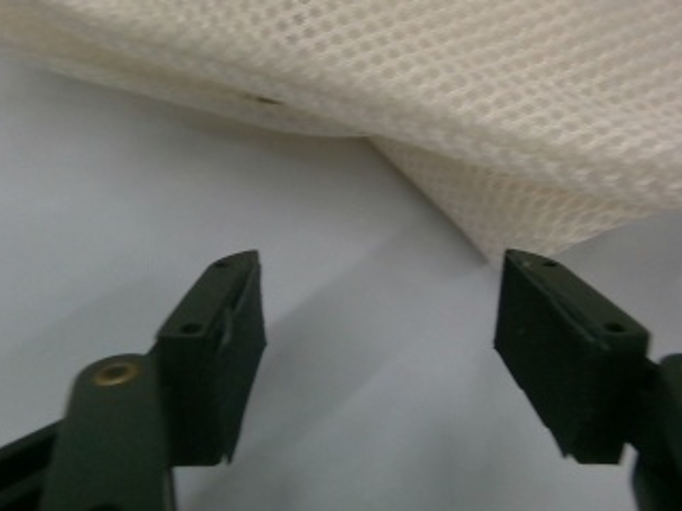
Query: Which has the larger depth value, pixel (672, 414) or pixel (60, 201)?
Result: It's pixel (60, 201).
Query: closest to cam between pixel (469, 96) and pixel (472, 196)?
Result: Pixel (469, 96) is closest.
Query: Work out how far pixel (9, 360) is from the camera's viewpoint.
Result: Estimated at 11.6 cm.
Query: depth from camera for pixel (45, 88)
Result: Around 15.4 cm.
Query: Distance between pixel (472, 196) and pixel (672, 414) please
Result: Around 8.6 cm.
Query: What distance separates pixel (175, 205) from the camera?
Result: That's 14.4 cm.
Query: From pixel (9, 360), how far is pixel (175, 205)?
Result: My estimate is 6.1 cm.
